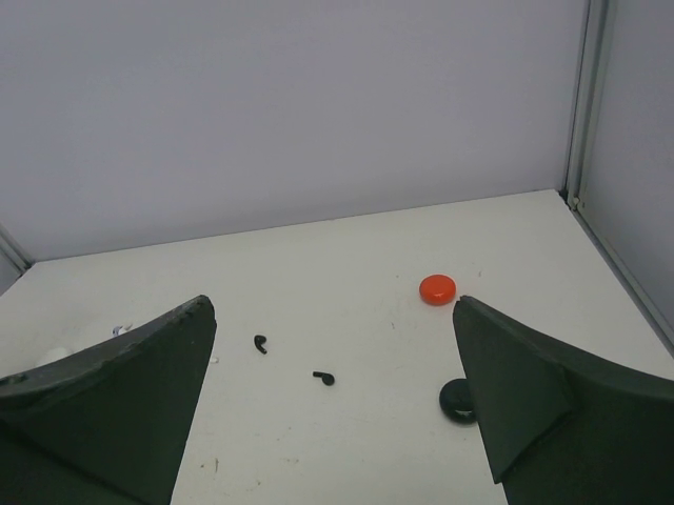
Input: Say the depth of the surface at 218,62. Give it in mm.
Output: Approximately 649 mm.
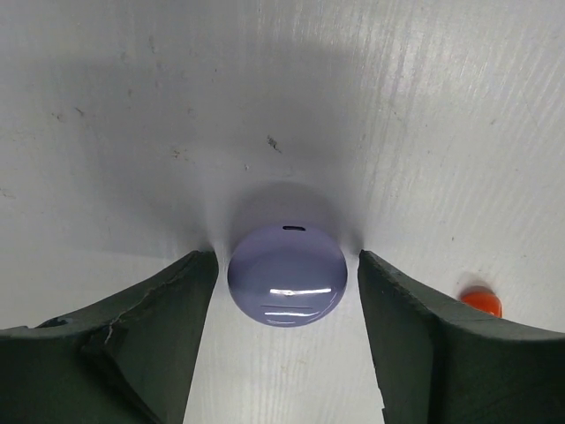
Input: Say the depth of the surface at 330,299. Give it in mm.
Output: Approximately 133 mm.
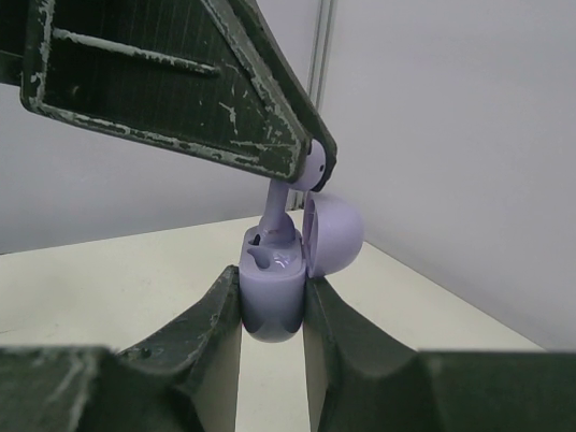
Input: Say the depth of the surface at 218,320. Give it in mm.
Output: Approximately 93 mm.
